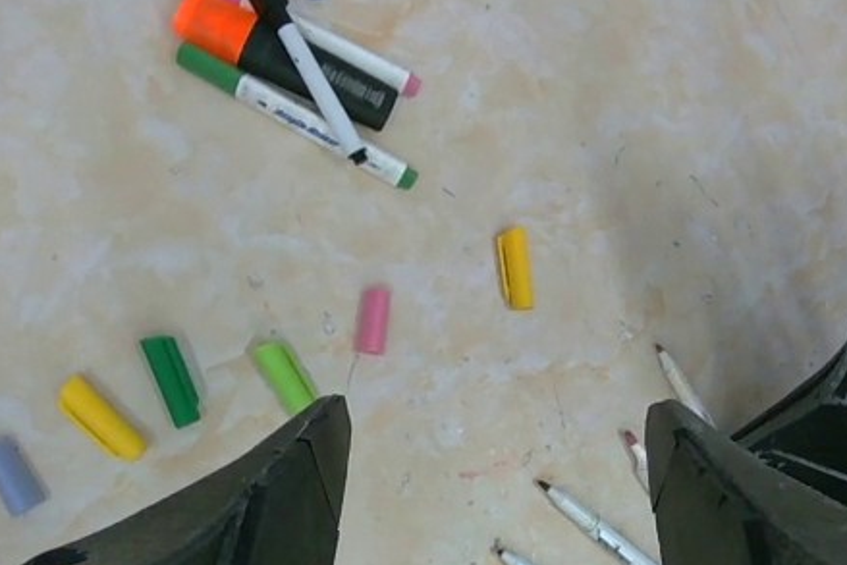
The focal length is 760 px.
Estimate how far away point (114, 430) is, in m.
0.308
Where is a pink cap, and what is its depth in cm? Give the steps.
Location: (377, 301)
Opposite edges: (369, 354), (377, 288)
Size in the image = √((377 − 369)² + (354 − 288)²) = 66 px
True size ≈ 3.1 cm
Depth = focal length × true size ÷ size in the image = 760 × 3.1 ÷ 66 = 35.7 cm
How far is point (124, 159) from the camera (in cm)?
33.6
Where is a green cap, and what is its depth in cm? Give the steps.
Location: (163, 351)
Opposite edges: (155, 336), (191, 423)
Size in the image = √((191 − 155)² + (423 − 336)²) = 94 px
True size ≈ 4.0 cm
Depth = focal length × true size ÷ size in the image = 760 × 4.0 ÷ 94 = 32.3 cm
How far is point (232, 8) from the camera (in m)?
0.348
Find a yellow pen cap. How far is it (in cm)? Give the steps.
Location: (85, 403)
Opposite edges: (65, 386), (138, 457)
Size in the image = √((138 − 65)² + (457 − 386)²) = 102 px
True size ≈ 4.1 cm
Depth = focal length × true size ÷ size in the image = 760 × 4.1 ÷ 102 = 30.5 cm
